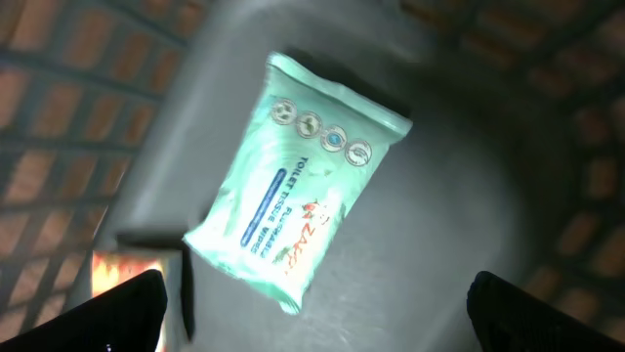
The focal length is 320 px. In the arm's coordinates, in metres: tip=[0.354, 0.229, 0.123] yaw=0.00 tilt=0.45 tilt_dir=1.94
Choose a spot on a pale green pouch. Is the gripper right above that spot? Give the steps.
Pale green pouch: pixel (319, 136)
Where the gripper would land: (339, 228)
Offset right in the picture ≈ -0.011 m
Offset up in the picture ≈ 0.053 m
Picture right, in the arm's axes = (cos(yaw), sin(yaw)) = (cos(0.00), sin(0.00)) = (1.000, 0.000)
Picture up, in the arm's axes = (-sin(yaw), cos(yaw)) = (0.000, 1.000)
Move = offset right * picture right + offset up * picture up = -0.011 * (1.000, 0.000) + 0.053 * (0.000, 1.000) = (-0.011, 0.053) m
New position = tip + move = (0.354, 0.229) + (-0.011, 0.053) = (0.343, 0.282) m
Distance to move = sqrt((-0.011)^2 + 0.053^2) = 0.054 m
Lined up (within 0.02 m)? 0.054 >= 0.02, so no
